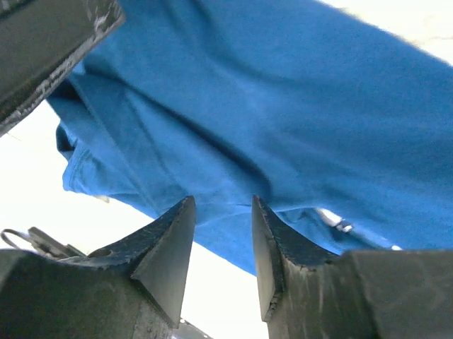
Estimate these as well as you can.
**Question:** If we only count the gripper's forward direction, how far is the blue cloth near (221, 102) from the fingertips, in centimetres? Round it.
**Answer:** About 6 centimetres, forward only.

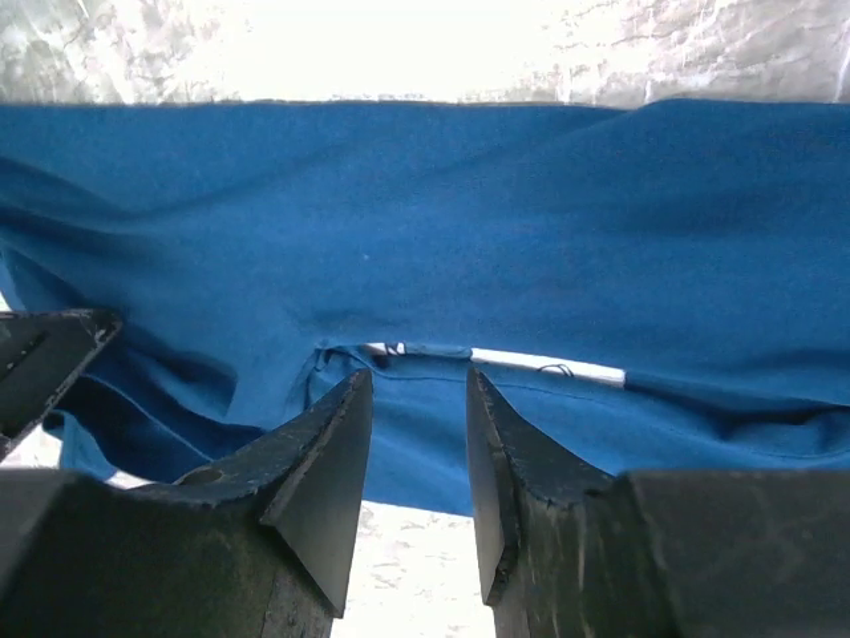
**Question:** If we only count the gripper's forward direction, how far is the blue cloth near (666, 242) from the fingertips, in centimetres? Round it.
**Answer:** About 5 centimetres, forward only.

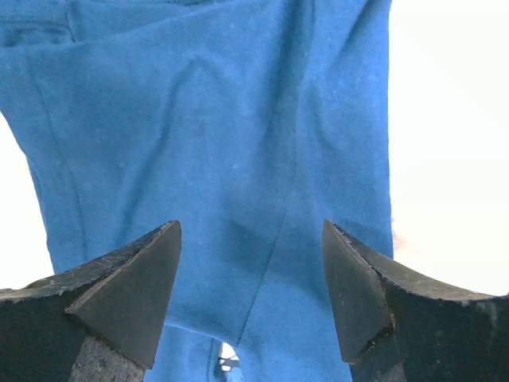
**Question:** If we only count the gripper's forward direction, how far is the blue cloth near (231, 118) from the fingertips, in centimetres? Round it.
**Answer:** About 6 centimetres, forward only.

